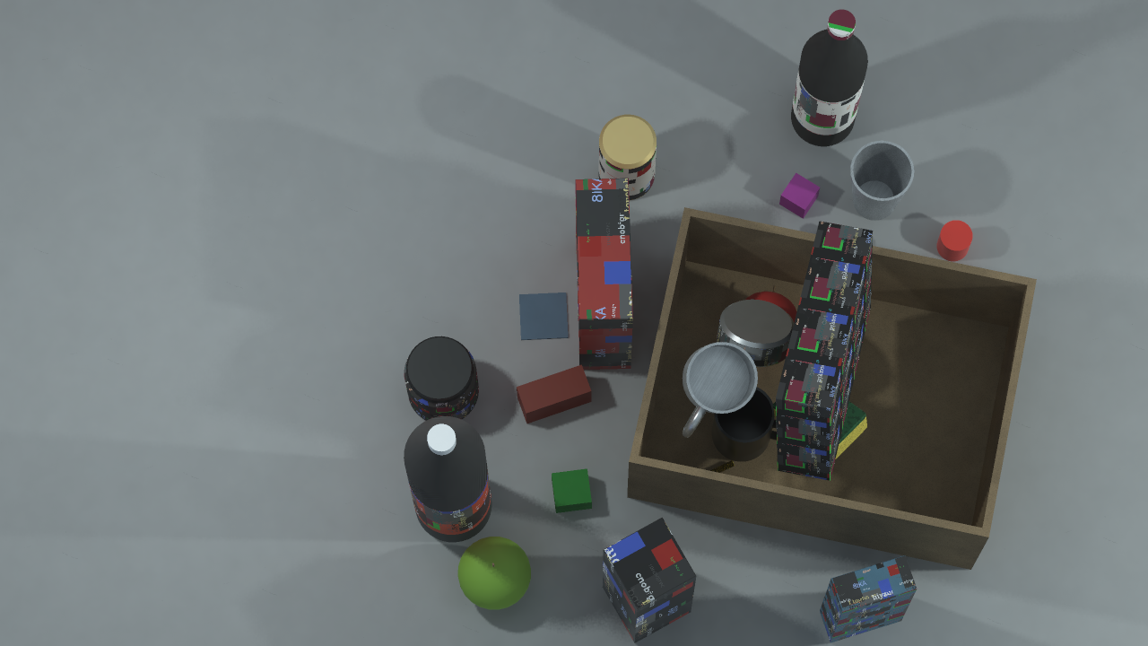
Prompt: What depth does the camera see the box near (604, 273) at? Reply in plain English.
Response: 3.53 meters, roughly.

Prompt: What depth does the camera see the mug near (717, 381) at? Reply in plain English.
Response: 3.58 meters, roughly.

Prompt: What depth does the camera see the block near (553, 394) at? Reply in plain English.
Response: 3.66 meters, roughly.

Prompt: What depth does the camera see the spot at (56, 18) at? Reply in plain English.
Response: 3.84 meters, roughly.

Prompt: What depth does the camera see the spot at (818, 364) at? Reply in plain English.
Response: 3.40 meters, roughly.

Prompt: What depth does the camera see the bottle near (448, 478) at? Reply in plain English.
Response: 3.42 meters, roughly.

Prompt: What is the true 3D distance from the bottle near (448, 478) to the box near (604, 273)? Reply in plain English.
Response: Around 0.30 meters, point to point.

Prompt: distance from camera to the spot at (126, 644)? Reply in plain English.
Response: Its depth is about 3.63 meters.

